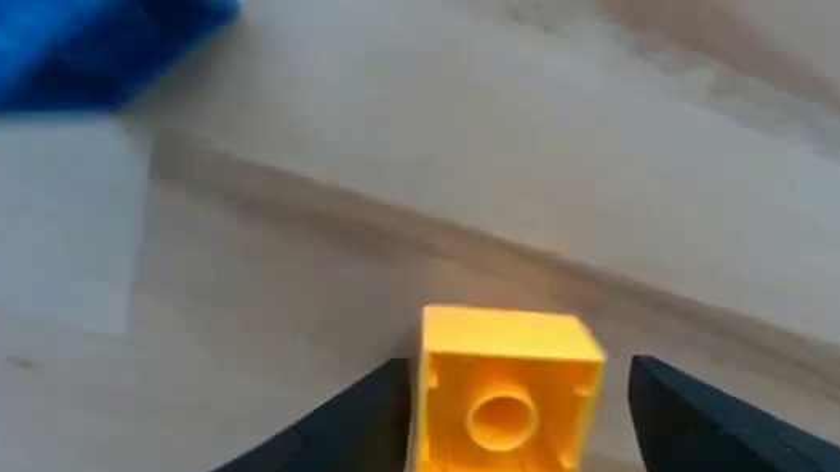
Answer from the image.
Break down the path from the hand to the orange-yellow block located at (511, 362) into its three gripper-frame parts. Head 0.4 cm left, 1.2 cm up and 1.5 cm back.
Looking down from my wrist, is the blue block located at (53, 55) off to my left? Yes.
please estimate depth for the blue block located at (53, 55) Roughly 6.1 cm from the viewpoint.
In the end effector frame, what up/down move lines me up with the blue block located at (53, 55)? It's 6.0 cm up.
